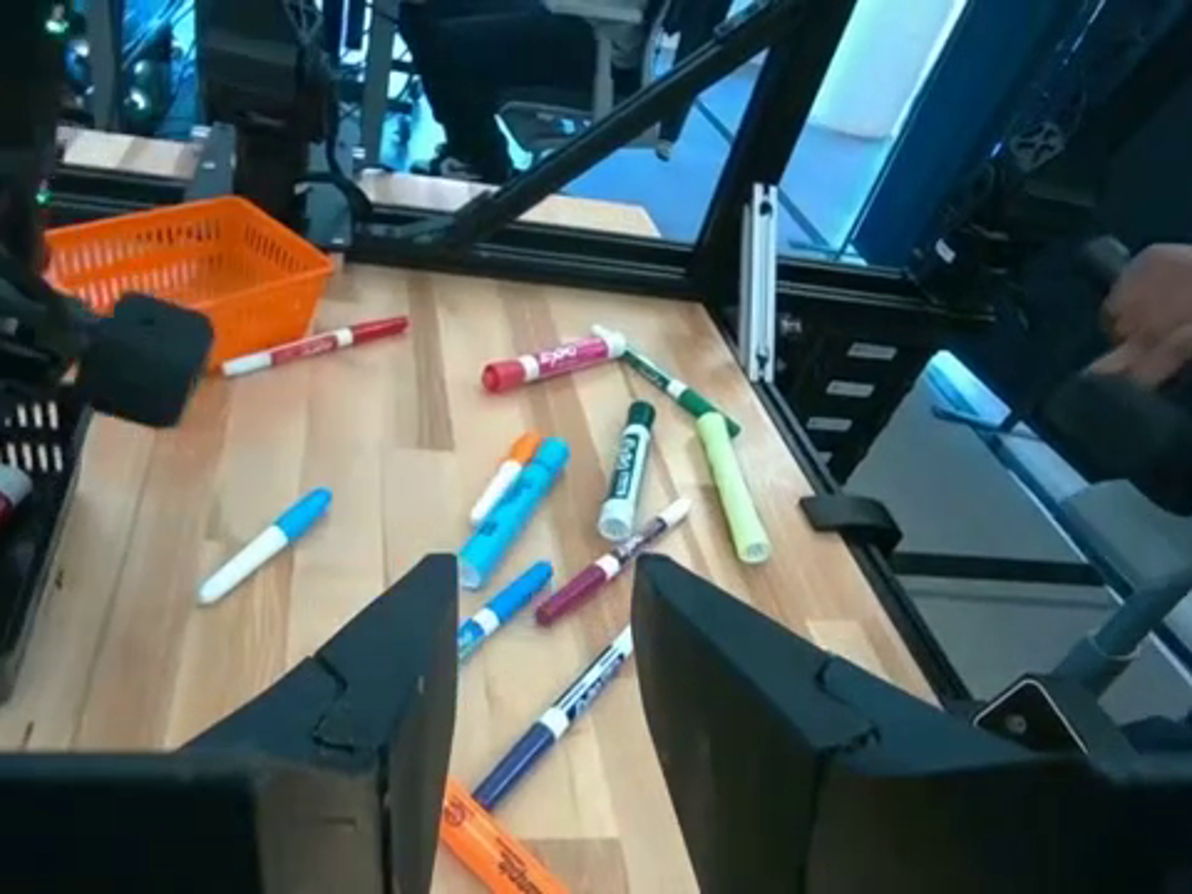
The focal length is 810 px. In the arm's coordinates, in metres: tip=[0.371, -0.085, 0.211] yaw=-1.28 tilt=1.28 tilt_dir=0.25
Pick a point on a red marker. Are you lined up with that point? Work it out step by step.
Red marker: pixel (368, 331)
Where the gripper would land if lowered straight down: below the picture
Offset right in the picture ~ -0.060 m
Offset up in the picture ~ 0.402 m
Picture right, in the arm's axes = (cos(yaw), sin(yaw)) = (cos(-1.28), sin(-1.28)) = (0.287, -0.958)
Picture up, in the arm's axes = (-sin(yaw), cos(yaw)) = (0.958, 0.287)
Move = offset right * picture right + offset up * picture up = -0.060 * (0.287, -0.958) + 0.402 * (0.958, 0.287) = (0.368, 0.173) m
New position = tip + move = (0.371, -0.085) + (0.368, 0.173) = (0.739, 0.088) m
Distance to move = sqrt(0.368**2 + 0.173**2) = 0.407 m
Lined up (within 0.02 m)? 0.407 >= 0.02, so no
